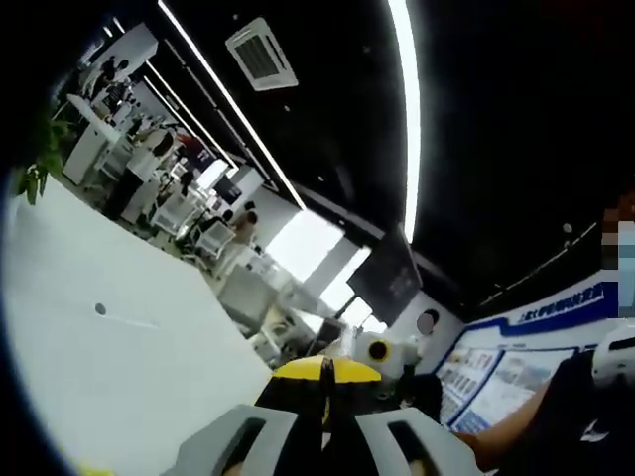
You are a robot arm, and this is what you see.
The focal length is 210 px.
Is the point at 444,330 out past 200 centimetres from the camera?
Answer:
yes
